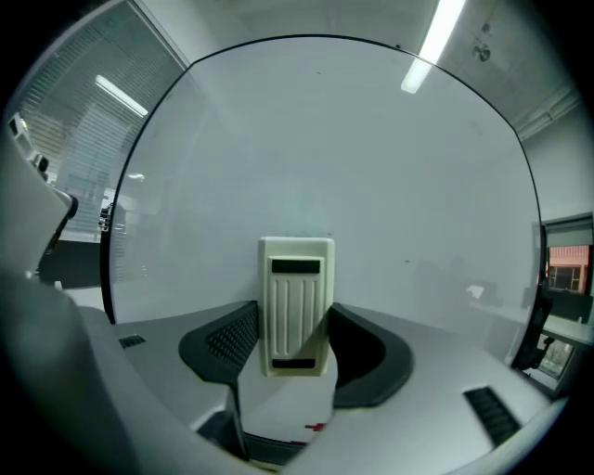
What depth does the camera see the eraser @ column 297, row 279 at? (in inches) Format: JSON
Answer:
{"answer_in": 3.7}
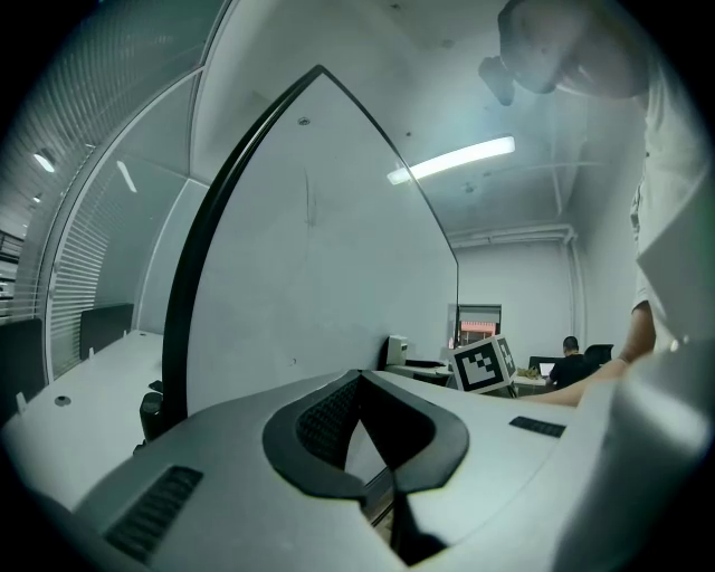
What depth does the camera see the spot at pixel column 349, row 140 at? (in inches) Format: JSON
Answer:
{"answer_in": 9.6}
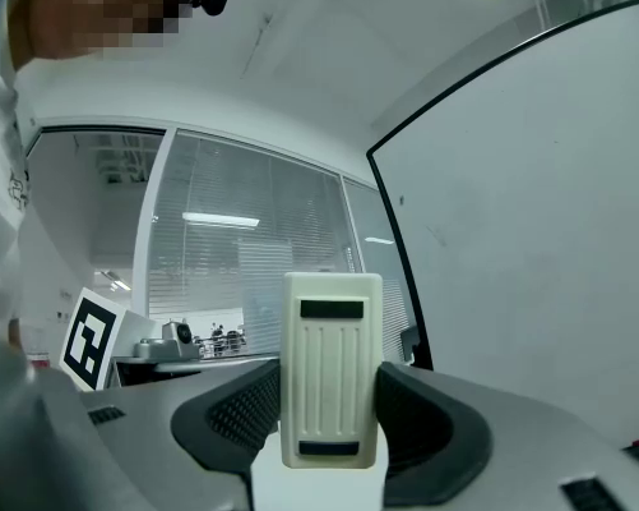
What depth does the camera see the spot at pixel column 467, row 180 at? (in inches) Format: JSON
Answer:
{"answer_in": 13.1}
